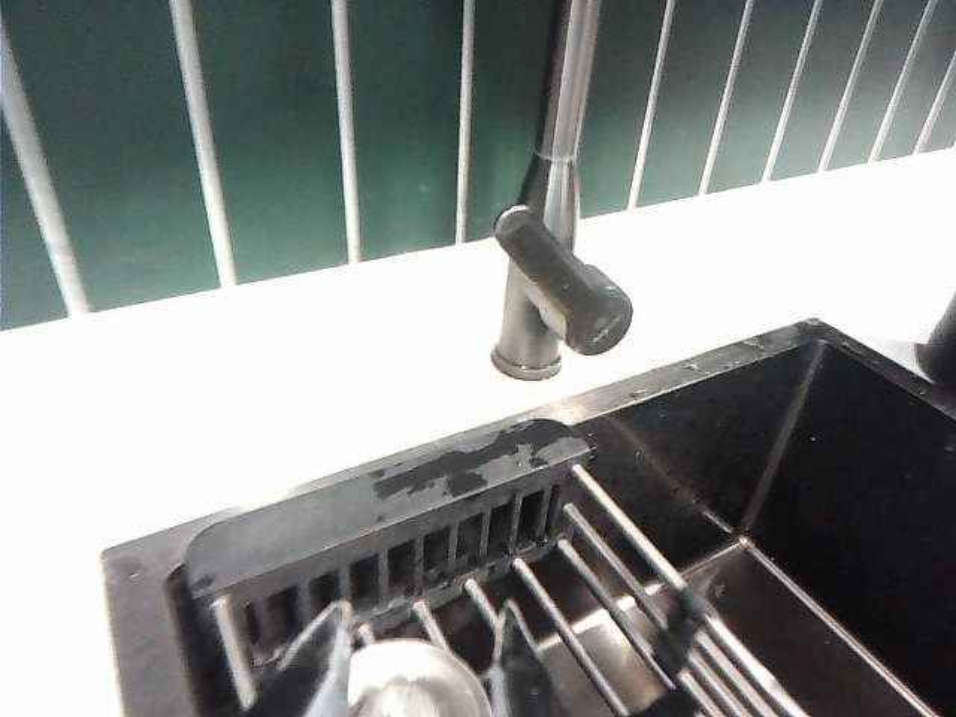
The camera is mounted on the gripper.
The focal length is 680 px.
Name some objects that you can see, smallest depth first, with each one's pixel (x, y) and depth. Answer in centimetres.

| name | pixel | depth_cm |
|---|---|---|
| metal faucet | [551, 296] | 34.5 |
| black cylindrical object | [577, 300] | 34.6 |
| black kitchen sink | [792, 489] | 54.2 |

